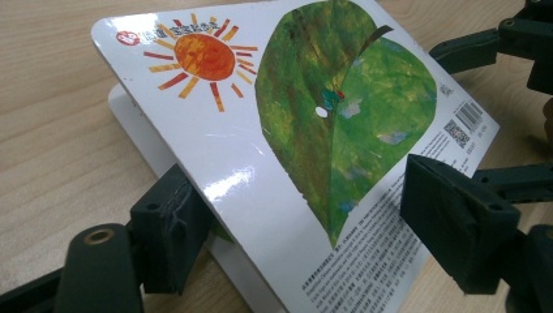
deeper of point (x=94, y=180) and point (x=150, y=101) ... Point (x=94, y=180)
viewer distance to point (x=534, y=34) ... 6.4 inches
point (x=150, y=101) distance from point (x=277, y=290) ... 2.4 inches
